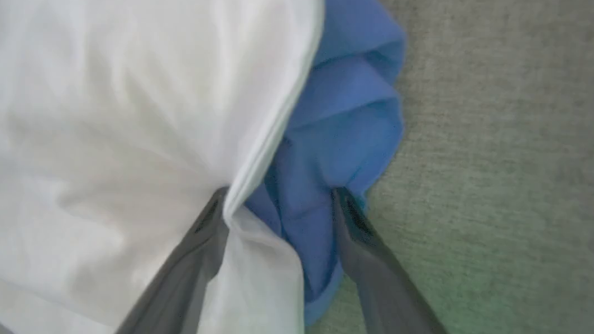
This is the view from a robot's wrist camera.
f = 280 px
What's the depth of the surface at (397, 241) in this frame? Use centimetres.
The surface at (397, 241) lies at roughly 8.8 cm from the camera.

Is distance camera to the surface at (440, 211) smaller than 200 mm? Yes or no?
Yes.

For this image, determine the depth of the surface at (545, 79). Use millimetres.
In camera coordinates, the surface at (545, 79) has a depth of 76 mm.

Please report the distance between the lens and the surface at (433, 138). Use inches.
The z-distance from the camera to the surface at (433, 138) is 3.3 in.

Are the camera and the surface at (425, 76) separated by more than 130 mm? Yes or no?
No.

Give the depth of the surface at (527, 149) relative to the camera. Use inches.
Measured from the camera, the surface at (527, 149) is 3.1 in away.

